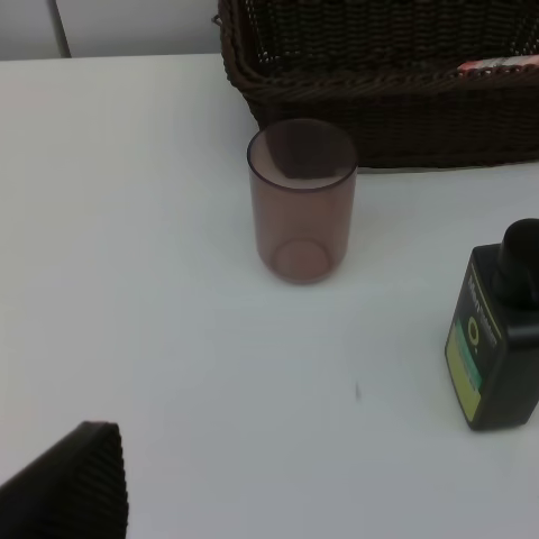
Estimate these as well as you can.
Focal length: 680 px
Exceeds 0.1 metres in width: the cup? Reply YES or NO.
NO

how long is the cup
0.108 metres

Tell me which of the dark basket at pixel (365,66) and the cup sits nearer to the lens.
the cup

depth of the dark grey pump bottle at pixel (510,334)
0.331 metres

